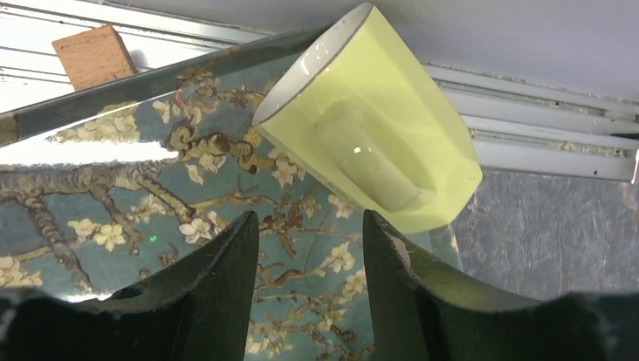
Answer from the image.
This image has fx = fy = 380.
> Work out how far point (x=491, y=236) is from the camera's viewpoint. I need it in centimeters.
Approximately 30.1 centimeters.
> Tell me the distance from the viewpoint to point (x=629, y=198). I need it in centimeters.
Approximately 34.7 centimeters.
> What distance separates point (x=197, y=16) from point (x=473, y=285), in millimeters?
Approximately 238 millimeters.
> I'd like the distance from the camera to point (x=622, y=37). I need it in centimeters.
Approximately 20.5 centimeters.
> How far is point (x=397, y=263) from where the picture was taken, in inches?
Approximately 3.7 inches.
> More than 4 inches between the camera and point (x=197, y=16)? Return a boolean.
True
